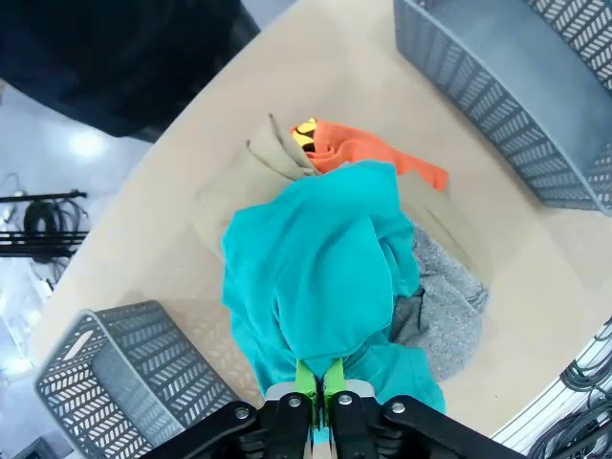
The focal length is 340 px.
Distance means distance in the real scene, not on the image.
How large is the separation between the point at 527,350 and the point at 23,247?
1.754 meters

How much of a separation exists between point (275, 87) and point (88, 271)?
378mm

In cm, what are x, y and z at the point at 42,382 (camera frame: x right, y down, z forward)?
(-37.7, 19.4, 35.3)

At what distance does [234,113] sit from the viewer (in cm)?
39.5

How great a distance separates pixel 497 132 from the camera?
12.36 inches

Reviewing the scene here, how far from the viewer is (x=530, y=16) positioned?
1.044 ft

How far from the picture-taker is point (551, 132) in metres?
0.329

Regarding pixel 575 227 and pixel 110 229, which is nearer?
pixel 575 227

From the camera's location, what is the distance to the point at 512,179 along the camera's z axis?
1.145 feet

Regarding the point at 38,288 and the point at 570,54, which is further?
the point at 38,288

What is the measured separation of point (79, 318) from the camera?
31.1cm

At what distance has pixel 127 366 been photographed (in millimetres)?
445

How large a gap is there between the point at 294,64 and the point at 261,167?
17.1 cm

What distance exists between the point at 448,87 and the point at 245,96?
23.9cm

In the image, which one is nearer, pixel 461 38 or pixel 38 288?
pixel 461 38

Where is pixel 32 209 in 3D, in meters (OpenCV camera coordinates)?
(-1.567, -0.197, 1.489)

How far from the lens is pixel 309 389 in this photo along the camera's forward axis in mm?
112

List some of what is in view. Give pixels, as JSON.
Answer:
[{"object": "orange garment", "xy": [373, 153]}]
